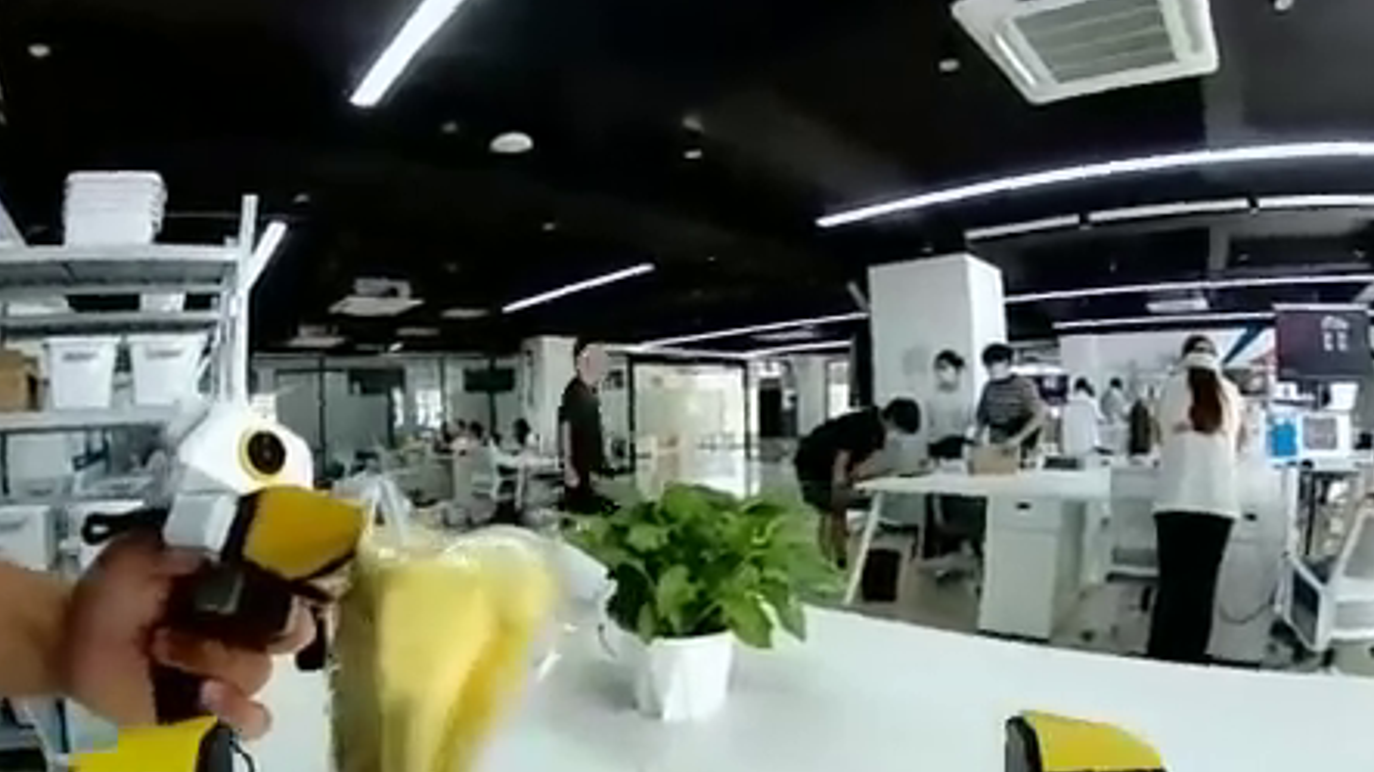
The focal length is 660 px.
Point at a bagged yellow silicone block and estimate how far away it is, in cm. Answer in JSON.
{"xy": [445, 618], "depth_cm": 12.4}
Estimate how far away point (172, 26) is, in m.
1.886
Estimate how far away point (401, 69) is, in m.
2.393
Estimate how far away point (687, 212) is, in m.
4.555
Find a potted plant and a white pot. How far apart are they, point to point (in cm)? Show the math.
Potted plant: pixel (708, 565), depth ≈ 79.3 cm
White pot: pixel (680, 671), depth ≈ 80.7 cm
Difference across the image ≈ 14.7 cm
Depth difference = 80.7 - 79.3 = 1.4 cm
Total distance = √(difference across the image² + depth difference²) = √(14.7² + 1.4²) = 14.8 cm
